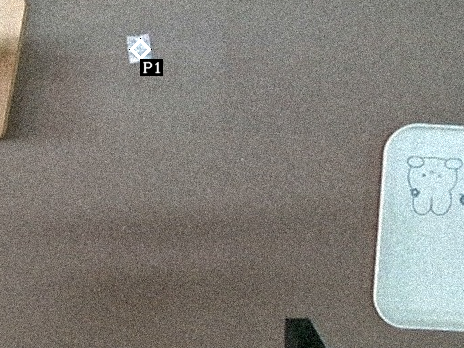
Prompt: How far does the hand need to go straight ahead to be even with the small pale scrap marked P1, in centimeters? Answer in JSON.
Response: {"answer_cm": 41}

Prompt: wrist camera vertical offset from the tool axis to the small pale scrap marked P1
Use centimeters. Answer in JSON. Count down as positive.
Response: {"down_cm": -12}

